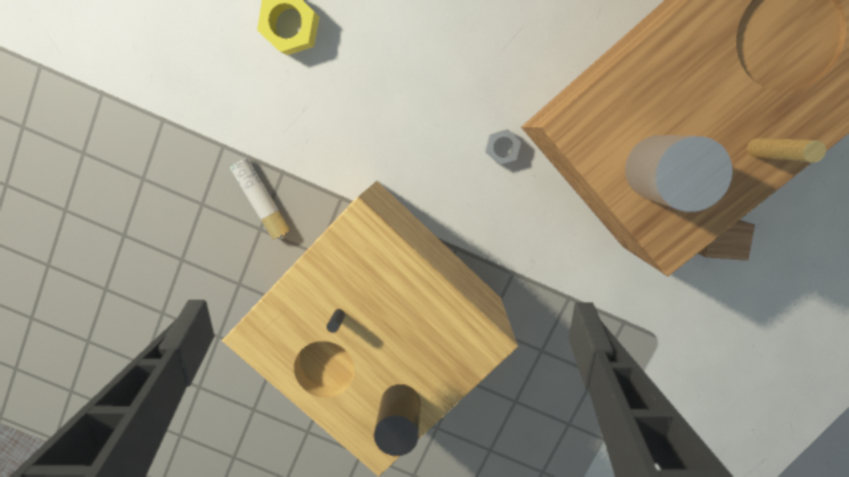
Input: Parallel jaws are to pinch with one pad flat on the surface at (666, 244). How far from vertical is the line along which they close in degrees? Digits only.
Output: 0
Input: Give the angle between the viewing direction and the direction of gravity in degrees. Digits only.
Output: 11
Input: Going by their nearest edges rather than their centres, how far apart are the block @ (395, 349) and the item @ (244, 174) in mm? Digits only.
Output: 15
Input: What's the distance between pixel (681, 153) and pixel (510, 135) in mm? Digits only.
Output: 100
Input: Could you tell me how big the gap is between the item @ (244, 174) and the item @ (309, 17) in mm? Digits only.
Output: 57
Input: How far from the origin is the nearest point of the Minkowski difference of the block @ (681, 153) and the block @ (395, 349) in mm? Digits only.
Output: 68
